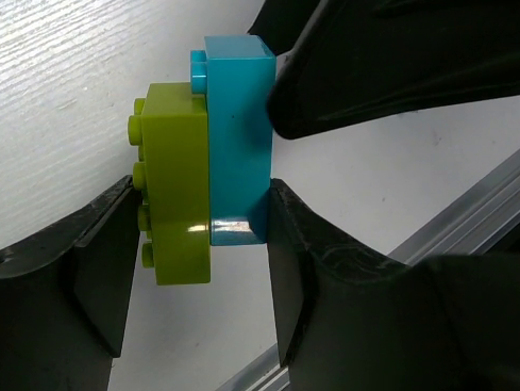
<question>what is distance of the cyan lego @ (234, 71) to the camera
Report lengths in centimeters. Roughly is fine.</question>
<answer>approximately 12 cm</answer>
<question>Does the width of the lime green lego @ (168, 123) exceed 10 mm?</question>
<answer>yes</answer>
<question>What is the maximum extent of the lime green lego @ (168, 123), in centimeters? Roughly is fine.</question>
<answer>approximately 7 cm</answer>
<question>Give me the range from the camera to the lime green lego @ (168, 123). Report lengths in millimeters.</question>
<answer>approximately 120 mm</answer>
